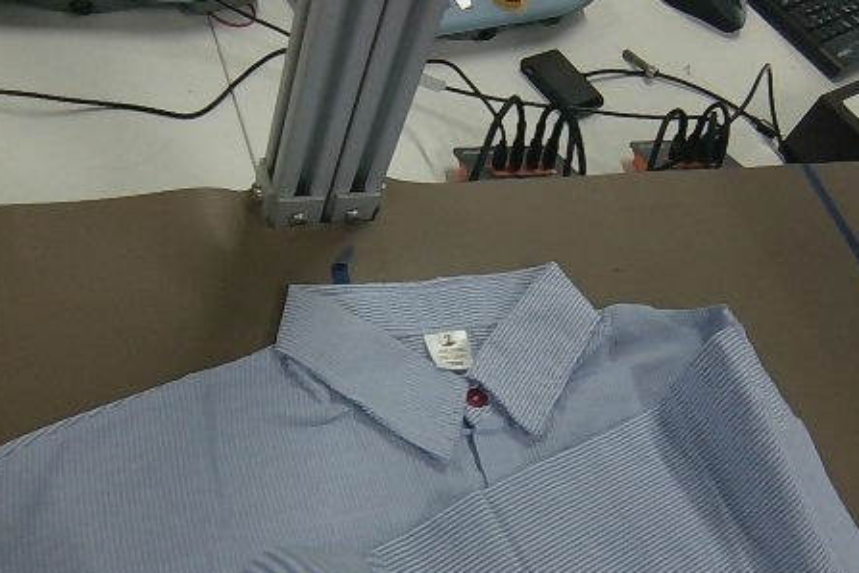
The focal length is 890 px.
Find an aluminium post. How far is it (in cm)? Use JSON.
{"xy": [344, 77], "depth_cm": 42.2}
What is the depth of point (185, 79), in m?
0.688
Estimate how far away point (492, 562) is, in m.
0.435
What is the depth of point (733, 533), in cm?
48.6
